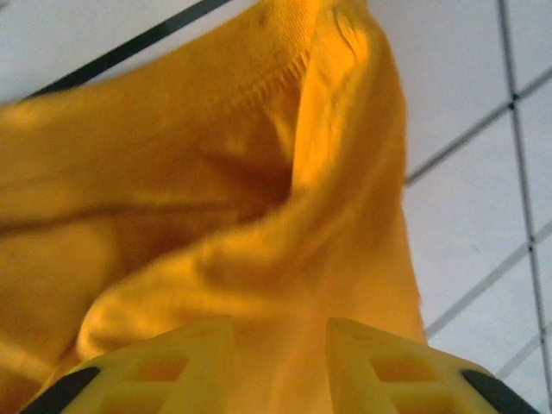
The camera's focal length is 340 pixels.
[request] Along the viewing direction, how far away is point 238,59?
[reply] 0.109 meters.
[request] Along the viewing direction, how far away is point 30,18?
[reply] 0.087 meters.
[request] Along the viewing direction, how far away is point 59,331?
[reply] 0.109 meters.
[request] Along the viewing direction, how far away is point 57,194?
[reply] 0.099 meters.
